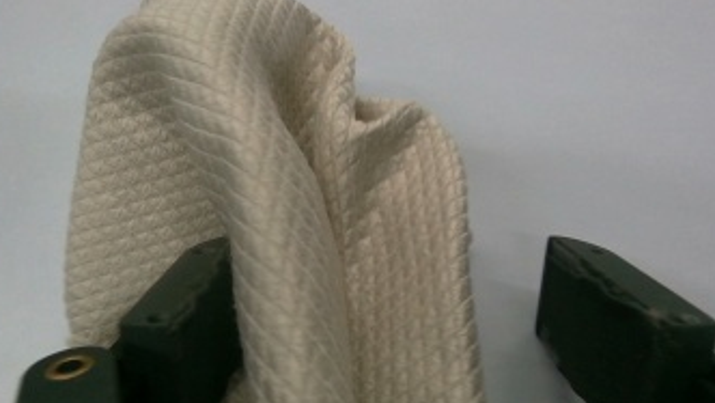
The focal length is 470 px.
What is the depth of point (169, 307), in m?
0.073
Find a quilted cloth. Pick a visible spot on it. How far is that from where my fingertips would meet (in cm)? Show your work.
Where the fingertips would meet: at (391, 268), depth ≈ 11.2 cm
Quilted cloth: at (240, 149), depth ≈ 8.2 cm
Forward = object depth - fingertip depth = 8.2 - 11.2 = -3.0 cm
Right of the fingertips ≈ -2.9 cm
Down from the fingertips ≈ -2.2 cm
Straight-line distance = sqrt(forward^2 + right^2 + down^2) = sqrt((-3.0)^2 + (-2.9)^2 + (-2.2)^2) = 4.7 cm
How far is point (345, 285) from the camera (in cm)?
10.6
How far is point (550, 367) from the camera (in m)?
0.117
